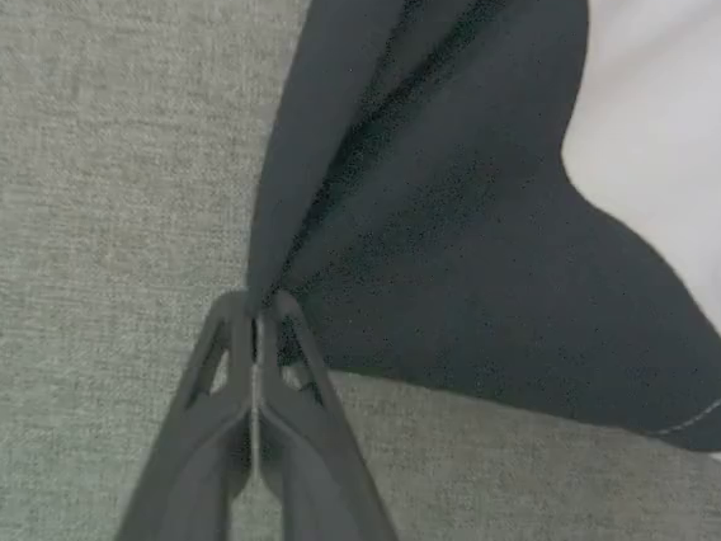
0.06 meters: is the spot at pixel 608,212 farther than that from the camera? Yes.
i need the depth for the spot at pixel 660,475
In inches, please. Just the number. 6.1
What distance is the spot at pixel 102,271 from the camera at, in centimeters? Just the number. 12.2
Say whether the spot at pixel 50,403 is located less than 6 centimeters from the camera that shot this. No.
